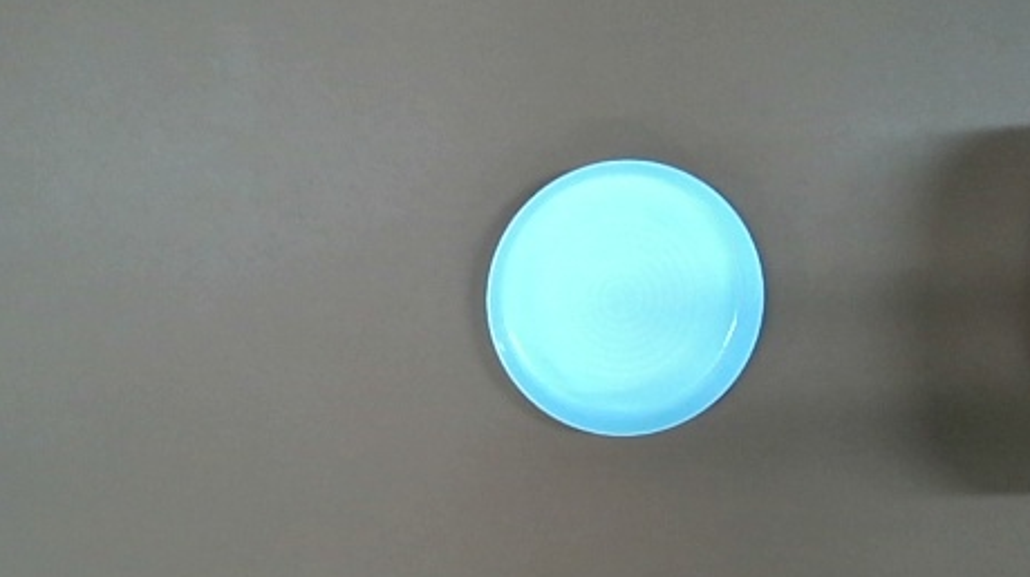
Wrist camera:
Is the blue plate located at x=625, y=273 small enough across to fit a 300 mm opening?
Yes
